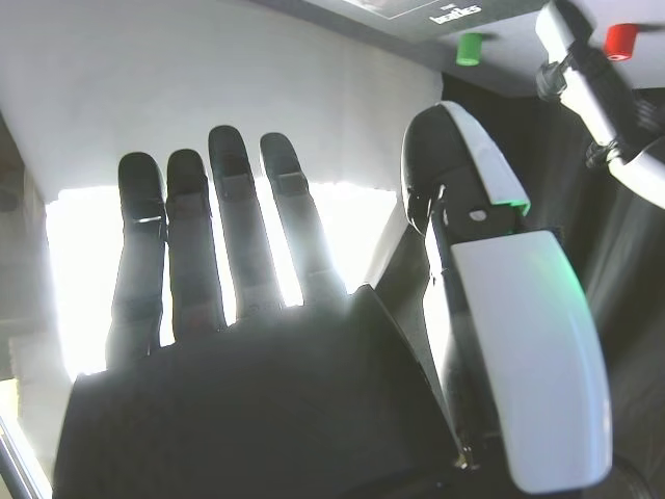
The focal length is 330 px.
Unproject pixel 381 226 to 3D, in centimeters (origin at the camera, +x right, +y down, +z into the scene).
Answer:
(12.1, -10.4, 84.5)

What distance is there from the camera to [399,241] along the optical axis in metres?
0.91

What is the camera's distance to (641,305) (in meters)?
0.76

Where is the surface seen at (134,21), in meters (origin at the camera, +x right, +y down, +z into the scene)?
(-0.270, -0.332, 0.424)

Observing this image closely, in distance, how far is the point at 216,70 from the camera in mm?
514

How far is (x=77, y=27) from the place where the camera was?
0.39 meters

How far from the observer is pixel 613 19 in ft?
1.49

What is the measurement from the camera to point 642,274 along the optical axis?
75.6 centimetres

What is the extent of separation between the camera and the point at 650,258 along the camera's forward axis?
74.3cm

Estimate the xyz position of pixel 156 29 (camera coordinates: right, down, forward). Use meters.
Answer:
(-0.249, -0.332, 0.444)

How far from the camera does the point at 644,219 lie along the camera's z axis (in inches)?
29.13

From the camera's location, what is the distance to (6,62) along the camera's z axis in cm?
36.8
